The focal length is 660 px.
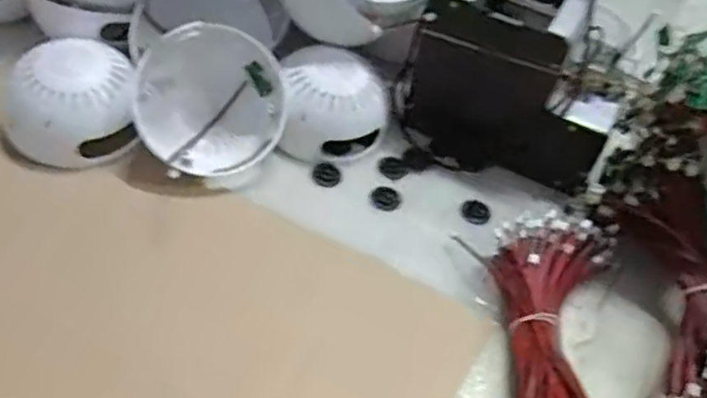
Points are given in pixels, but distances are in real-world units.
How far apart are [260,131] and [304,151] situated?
0.127 ft

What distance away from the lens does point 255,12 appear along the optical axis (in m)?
0.57

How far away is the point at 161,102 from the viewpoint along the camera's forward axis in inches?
20.79

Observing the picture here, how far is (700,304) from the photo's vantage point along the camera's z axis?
1.506 ft

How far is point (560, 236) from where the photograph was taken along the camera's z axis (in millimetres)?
477

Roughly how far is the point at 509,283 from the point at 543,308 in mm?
28

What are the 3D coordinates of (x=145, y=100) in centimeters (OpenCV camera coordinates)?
(-16.0, -7.6, 50.6)

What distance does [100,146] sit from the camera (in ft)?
1.68

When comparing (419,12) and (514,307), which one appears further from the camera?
(419,12)

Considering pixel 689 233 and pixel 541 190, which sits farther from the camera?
pixel 541 190

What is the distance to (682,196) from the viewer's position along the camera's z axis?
473mm

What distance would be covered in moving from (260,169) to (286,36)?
0.14 m

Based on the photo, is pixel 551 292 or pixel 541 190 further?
pixel 541 190

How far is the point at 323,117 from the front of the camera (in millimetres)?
535

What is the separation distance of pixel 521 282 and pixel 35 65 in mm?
382

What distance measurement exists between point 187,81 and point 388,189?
184 millimetres

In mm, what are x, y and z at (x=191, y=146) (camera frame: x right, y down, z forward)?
(-131, -42, 531)

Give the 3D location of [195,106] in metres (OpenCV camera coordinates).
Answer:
(-0.130, -0.076, 0.540)

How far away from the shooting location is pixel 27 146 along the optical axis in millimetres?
484

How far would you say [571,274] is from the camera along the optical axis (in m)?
0.47

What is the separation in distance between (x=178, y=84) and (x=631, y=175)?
14.05 inches
